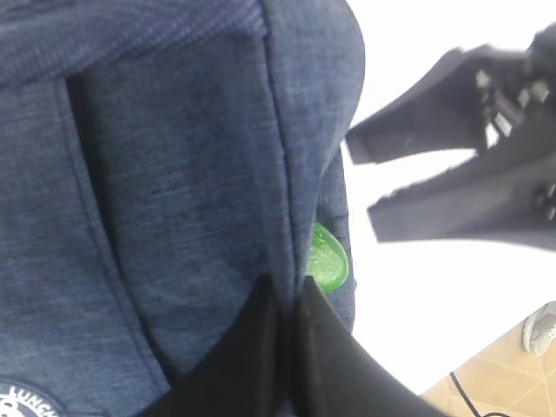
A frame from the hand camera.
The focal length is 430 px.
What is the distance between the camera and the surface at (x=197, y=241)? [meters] ~0.118 m
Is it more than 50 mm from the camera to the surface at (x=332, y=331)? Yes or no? yes
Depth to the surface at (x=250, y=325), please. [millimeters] ~90 mm
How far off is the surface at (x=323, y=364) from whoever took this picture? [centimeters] ~7.6 cm
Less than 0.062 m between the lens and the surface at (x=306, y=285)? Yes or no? no
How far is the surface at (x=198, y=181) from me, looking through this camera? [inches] ~4.4 in
